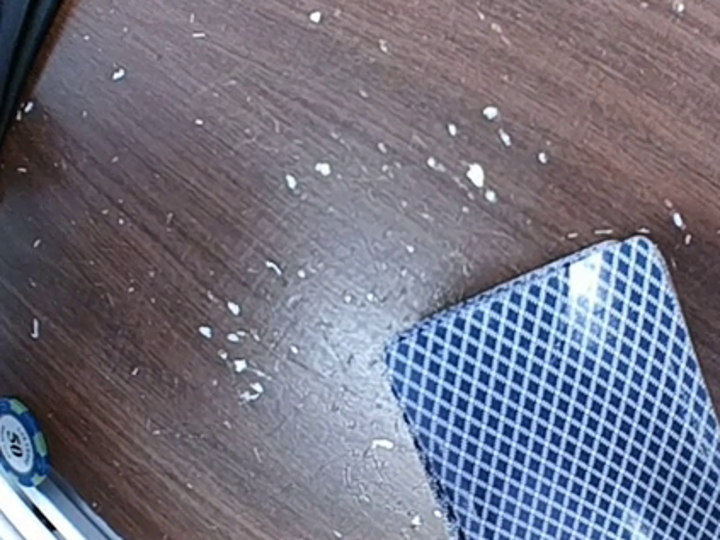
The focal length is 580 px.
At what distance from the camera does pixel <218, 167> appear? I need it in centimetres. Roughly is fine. 16 centimetres.
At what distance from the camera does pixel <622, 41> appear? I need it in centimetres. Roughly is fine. 12 centimetres.
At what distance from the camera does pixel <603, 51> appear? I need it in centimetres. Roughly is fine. 12 centimetres.
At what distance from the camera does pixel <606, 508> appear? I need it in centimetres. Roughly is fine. 10 centimetres.
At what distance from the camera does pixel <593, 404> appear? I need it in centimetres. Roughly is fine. 11 centimetres.
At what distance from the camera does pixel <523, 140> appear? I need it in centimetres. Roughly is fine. 13 centimetres.
